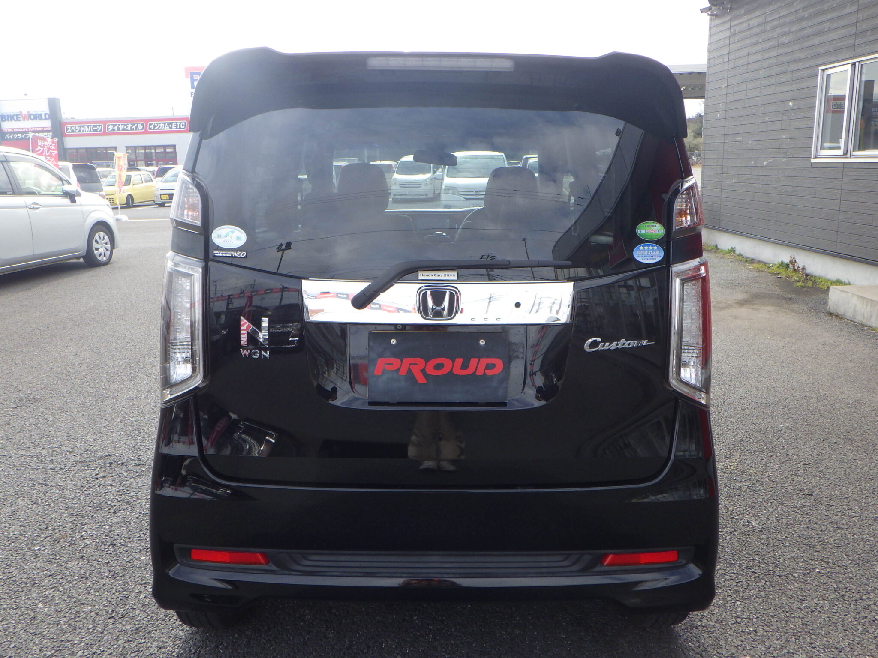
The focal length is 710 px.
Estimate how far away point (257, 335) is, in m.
1.659
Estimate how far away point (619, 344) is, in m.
1.679
